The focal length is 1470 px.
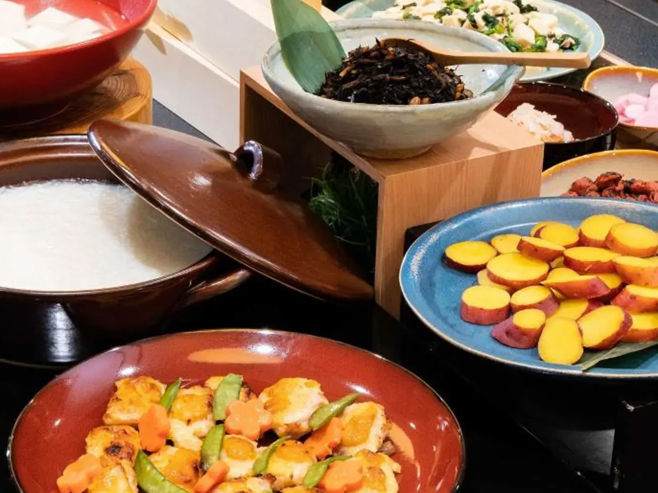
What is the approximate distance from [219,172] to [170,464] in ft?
0.99

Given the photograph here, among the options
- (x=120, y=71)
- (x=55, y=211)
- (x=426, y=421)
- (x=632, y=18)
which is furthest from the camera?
(x=632, y=18)

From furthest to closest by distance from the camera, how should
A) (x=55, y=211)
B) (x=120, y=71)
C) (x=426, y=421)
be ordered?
(x=120, y=71) > (x=55, y=211) > (x=426, y=421)

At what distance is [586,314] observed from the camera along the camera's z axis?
41.5 inches

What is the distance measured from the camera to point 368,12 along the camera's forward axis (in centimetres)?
169

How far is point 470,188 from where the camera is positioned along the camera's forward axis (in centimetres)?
119

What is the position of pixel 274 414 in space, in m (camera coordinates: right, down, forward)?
(-0.04, 0.11, 1.00)

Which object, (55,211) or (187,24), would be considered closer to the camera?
(55,211)

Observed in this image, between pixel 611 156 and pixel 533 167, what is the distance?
0.16 meters

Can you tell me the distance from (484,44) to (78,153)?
1.19 ft

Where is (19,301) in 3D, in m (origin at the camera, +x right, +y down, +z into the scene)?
(-0.23, 0.04, 1.06)

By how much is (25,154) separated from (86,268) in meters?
0.18

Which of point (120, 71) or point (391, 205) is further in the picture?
point (120, 71)

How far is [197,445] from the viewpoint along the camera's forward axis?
0.98 metres

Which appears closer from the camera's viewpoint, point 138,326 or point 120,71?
point 138,326

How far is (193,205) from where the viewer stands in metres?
1.10

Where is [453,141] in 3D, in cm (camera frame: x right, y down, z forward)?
(10, -9, 121)

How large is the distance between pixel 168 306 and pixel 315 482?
0.23 m

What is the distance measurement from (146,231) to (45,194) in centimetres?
11

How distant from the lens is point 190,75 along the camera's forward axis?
1.58 m

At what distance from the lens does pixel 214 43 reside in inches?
60.3

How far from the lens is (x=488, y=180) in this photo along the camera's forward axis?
47.1 inches

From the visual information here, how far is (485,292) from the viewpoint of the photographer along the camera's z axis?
1085 mm
